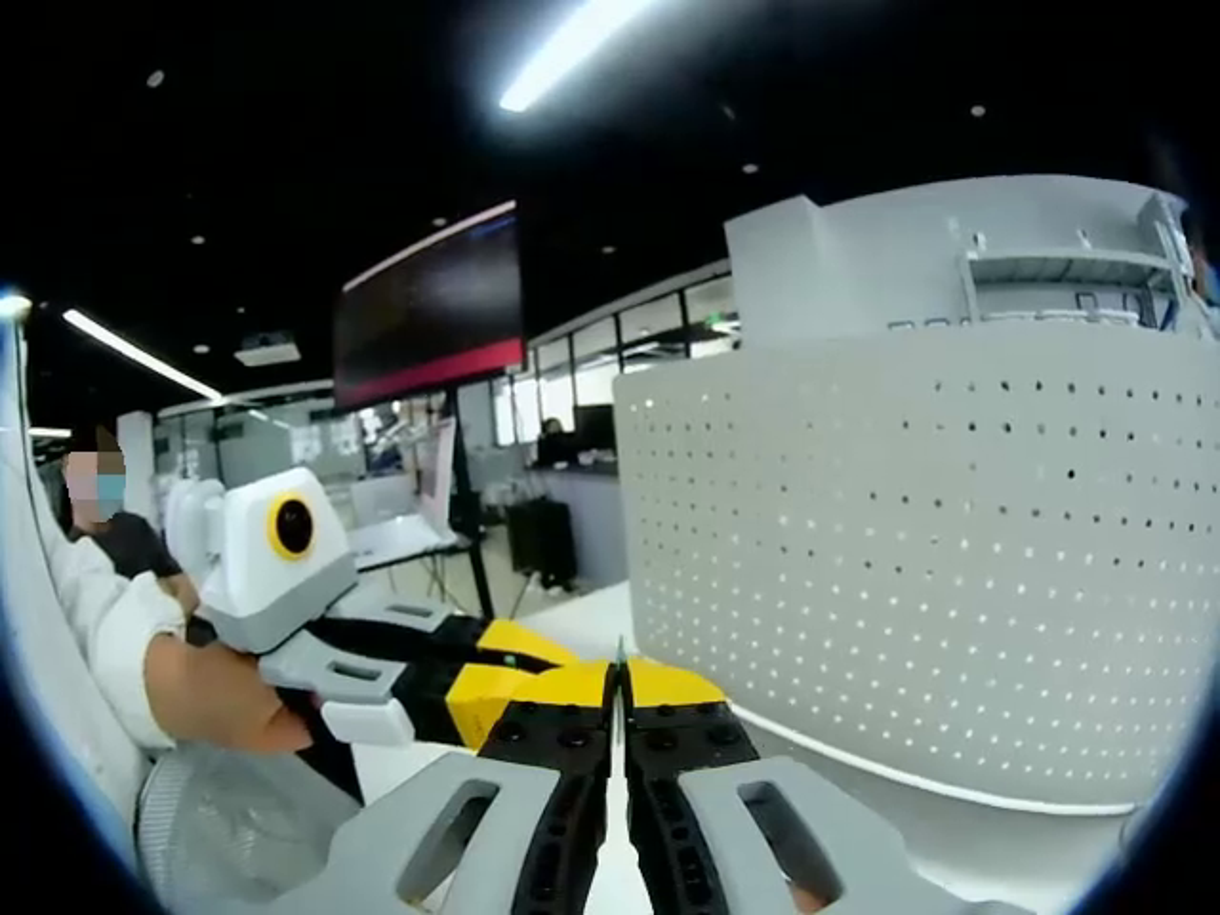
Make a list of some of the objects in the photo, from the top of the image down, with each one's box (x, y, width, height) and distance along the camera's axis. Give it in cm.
large black monitor: [334, 202, 190, 206], 69.5 cm
black computer monitor: [574, 404, 42, 48], 304.5 cm
white laptop: [349, 417, 109, 155], 80.9 cm
white laptop: [351, 473, 68, 55], 360.3 cm

